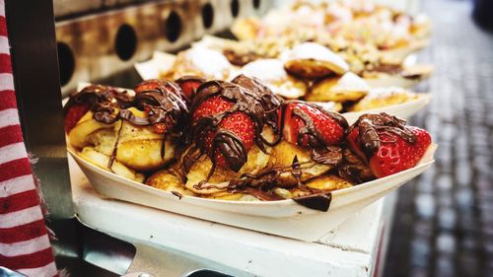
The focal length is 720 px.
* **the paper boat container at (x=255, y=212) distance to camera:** 33.2 cm
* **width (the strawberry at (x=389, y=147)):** 3.5 cm
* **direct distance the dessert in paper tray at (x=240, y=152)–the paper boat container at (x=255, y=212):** 2.9 cm
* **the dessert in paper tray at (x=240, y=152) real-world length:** 16.9 cm
